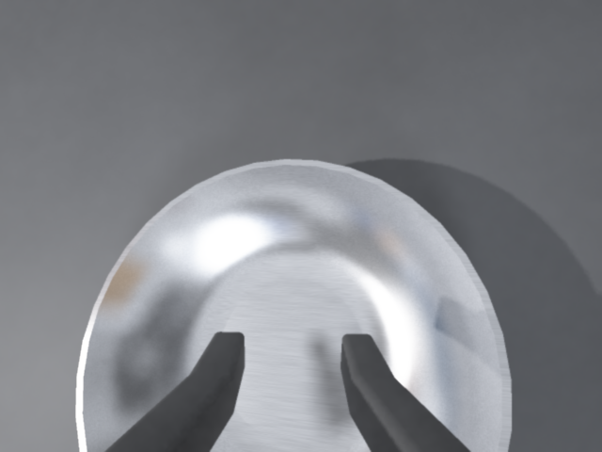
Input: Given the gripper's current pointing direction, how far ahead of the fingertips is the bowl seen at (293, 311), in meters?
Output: approximately 0.073m
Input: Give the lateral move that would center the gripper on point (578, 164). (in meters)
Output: 0.146m right
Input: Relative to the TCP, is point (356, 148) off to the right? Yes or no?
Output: yes
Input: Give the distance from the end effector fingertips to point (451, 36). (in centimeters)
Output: approximately 21.6cm
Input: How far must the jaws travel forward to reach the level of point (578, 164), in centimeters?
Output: approximately 8.4cm
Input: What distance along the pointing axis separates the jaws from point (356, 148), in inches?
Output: approximately 4.6in
